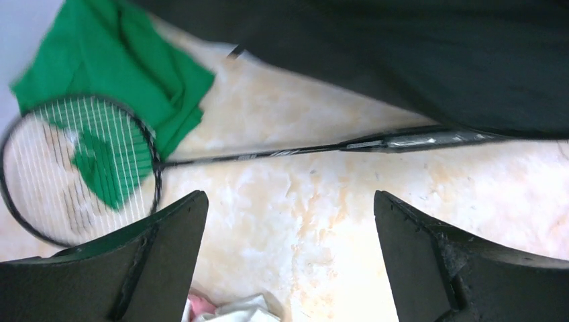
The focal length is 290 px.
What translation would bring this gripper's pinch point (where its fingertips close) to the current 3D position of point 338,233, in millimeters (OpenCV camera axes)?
(53, 59, 166)

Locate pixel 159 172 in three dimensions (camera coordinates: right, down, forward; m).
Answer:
(-0.158, 0.013, 0.350)

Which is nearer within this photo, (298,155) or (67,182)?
(298,155)

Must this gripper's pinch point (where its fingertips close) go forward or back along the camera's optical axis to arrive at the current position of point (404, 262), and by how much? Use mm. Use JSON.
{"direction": "back", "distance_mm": 40}

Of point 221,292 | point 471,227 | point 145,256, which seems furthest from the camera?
point 221,292

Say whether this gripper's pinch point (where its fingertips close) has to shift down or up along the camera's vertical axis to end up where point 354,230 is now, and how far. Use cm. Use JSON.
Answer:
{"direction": "down", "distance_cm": 5.5}

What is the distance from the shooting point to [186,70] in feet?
1.14

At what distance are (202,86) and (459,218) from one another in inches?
12.50

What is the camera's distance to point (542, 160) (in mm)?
277

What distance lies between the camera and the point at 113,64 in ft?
1.09

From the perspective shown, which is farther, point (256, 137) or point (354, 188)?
point (256, 137)

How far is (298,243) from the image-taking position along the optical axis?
12.74 inches

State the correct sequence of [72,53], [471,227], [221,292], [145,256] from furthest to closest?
[72,53], [221,292], [471,227], [145,256]

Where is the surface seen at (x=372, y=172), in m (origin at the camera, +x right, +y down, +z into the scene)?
(0.089, 0.012, 0.311)

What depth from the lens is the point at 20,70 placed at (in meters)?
0.41

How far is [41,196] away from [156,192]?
19.6 centimetres

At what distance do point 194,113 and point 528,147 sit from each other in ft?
1.17

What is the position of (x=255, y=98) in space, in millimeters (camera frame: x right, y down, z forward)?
(-40, -74, 343)

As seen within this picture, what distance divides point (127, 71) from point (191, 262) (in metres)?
0.29

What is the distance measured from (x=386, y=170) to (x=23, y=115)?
50.6 cm

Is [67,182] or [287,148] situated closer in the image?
[287,148]

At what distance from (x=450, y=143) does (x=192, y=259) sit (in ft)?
0.84

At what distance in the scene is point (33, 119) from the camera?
0.41 metres

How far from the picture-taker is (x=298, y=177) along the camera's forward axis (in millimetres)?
327

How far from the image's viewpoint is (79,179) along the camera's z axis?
389mm

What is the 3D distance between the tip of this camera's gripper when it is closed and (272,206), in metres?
0.19

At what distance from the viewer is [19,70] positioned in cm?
40.9
